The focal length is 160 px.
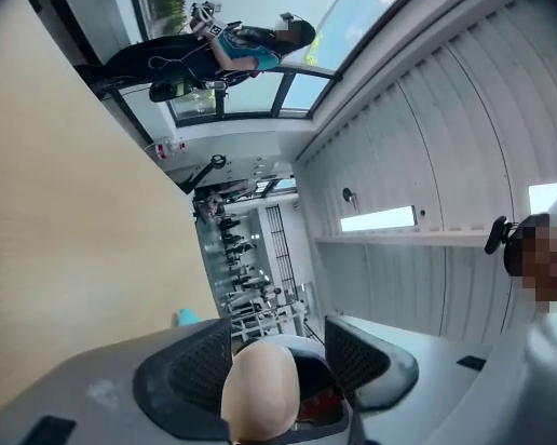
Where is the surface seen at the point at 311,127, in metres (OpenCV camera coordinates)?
(0.552, -1.612, 2.565)

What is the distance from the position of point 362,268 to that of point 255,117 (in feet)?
9.753

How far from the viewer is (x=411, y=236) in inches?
57.77

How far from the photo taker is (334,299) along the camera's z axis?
340.0cm

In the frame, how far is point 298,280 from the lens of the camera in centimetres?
419.0

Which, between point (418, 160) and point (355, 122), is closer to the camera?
point (418, 160)

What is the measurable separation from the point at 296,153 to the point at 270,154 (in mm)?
1246

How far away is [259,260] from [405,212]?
3473mm

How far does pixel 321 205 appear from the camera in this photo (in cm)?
344.3

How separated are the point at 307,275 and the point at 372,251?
2333 millimetres

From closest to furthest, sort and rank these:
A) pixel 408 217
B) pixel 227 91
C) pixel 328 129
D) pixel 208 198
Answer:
pixel 408 217 < pixel 227 91 < pixel 328 129 < pixel 208 198

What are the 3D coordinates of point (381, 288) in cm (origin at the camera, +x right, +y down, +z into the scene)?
(158.9, 99.5, 212.7)

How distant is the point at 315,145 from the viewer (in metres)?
2.923

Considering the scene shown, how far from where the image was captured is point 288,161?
11.891ft

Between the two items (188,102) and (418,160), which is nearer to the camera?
(418,160)

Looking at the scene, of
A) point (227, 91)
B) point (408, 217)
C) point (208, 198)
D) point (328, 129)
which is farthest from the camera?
point (208, 198)

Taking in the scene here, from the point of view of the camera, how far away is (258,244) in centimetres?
415.4

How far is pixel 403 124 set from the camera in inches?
56.86

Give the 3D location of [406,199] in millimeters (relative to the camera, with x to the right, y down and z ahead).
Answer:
(1500, -300, 1633)

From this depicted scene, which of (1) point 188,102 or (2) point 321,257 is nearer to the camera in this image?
(1) point 188,102

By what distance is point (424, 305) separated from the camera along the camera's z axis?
4.702 feet

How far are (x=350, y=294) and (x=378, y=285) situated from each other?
81.2cm

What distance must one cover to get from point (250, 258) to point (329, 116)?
3526mm
